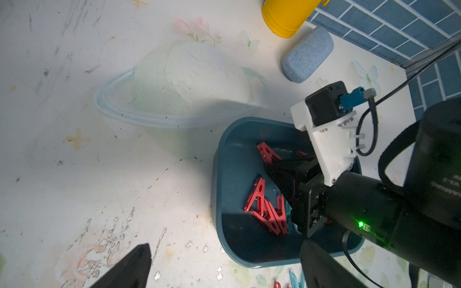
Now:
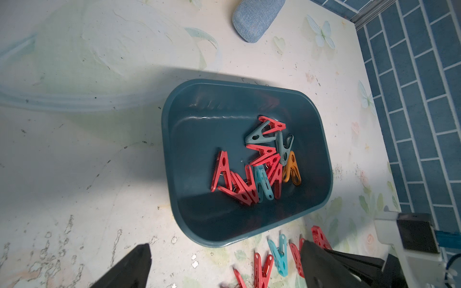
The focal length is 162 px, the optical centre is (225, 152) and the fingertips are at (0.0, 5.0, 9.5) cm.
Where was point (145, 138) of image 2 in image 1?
[196, 154]
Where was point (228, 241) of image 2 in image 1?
[253, 264]
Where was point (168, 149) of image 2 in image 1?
[221, 168]
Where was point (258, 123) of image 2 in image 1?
[295, 157]
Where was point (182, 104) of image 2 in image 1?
[233, 133]
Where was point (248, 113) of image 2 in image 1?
[286, 147]
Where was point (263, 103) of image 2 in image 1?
[303, 140]
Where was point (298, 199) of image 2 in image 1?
[327, 240]
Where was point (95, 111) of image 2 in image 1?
[164, 127]
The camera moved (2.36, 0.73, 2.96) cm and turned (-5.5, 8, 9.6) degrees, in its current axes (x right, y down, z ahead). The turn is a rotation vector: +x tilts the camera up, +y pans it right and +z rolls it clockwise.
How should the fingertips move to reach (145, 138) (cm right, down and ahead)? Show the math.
In image 1: (196, 154)
Lens distortion: small
Corrected for the turn = (196, 154) rotated by (5.5, -8, -9.6) degrees = (171, 145)
Disparity in x = 171 - 145 = 26 px
Pixels from centre = 171 - 225 = -54 px
Depth = (focal length · move right - pixels from centre · move ahead) / disparity = (162 · 2.36 - (-54) · 2.96) / 26 = (382.32 - (-159.84)) / 26 = 542.16 / 26 = 20.9 cm
Right of the camera = (x - centre x) · depth / focal length = (145 - 225) · 20.9 / 162 = -10.3 cm
Down from the camera = (y - centre y) · depth / focal length = (138 - 152) · 20.9 / 162 = -1.8 cm
From the fingertips = (right, down, depth) - fingertips = (-10.3, -1.8, 20.9) - (0.0, 5.0, 9.5) = (-10.3, -6.8, 11.4) cm
Between the fingers? no
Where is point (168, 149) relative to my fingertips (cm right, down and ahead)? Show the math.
In image 1: (221, 168)
Lens distortion: small
Corrected for the turn = (221, 168) rotated by (5.5, -8, -9.6) degrees = (200, 155)
Disparity in x = 200 - 168 = 32 px
Pixels from centre = 200 - 225 = -25 px
Depth = (focal length · move right - pixels from centre · move ahead) / disparity = (162 · 2.36 - (-25) · 2.96) / 32 = (382.32 - (-74)) / 32 = 456.32 / 32 = 14.3 cm
Right of the camera = (x - centre x) · depth / focal length = (168 - 225) · 14.3 / 162 = -5.0 cm
Down from the camera = (y - centre y) · depth / focal length = (149 - 152) · 14.3 / 162 = -0.3 cm
From the fingertips = (right, down, depth) - fingertips = (-5.0, -0.3, 14.3) - (0.0, 5.0, 9.5) = (-5.0, -5.3, 4.8) cm
Between the fingers? no
